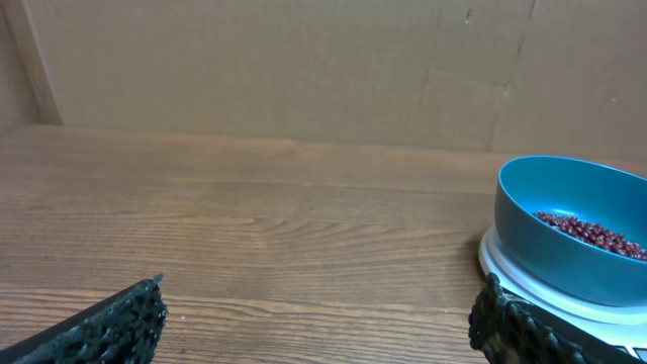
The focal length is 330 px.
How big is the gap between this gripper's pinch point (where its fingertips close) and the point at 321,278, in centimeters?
23.6

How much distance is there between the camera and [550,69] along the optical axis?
0.548 metres

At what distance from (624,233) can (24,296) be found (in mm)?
568

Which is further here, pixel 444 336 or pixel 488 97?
pixel 488 97

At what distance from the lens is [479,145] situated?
0.617 meters

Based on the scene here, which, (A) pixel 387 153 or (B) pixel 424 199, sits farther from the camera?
(A) pixel 387 153

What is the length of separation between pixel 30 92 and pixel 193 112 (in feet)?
0.969

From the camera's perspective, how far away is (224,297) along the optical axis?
0.296 meters

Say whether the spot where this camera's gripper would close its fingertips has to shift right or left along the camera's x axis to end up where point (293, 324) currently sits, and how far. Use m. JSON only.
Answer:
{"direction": "left", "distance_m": 0.026}

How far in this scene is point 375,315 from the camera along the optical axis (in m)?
0.289

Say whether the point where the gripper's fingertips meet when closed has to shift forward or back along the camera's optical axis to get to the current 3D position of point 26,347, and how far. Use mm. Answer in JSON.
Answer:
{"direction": "back", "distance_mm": 37}

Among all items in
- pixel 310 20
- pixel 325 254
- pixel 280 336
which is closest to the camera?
pixel 280 336

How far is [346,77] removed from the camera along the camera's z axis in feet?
1.843

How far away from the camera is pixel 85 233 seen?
14.18 inches

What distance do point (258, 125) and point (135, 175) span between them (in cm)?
22.3

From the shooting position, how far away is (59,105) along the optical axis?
0.600 meters

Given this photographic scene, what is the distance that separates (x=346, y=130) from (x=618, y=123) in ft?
1.620

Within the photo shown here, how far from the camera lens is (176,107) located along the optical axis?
1.953 feet

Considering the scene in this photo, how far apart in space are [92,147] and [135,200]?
0.209 m

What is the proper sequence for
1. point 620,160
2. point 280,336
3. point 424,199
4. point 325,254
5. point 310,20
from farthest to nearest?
point 620,160 > point 310,20 > point 424,199 > point 325,254 > point 280,336

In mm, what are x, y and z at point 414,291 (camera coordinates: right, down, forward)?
(87, 105, 316)

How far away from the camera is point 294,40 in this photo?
1.755ft

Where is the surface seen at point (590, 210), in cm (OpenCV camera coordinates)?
(28.7, 3.0, 35.1)

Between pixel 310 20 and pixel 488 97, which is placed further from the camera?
pixel 488 97

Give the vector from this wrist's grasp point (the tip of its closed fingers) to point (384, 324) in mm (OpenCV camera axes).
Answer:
(52, 88, 187)

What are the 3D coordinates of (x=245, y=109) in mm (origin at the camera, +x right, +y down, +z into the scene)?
(-144, -133, 594)

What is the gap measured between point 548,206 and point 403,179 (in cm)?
19.4
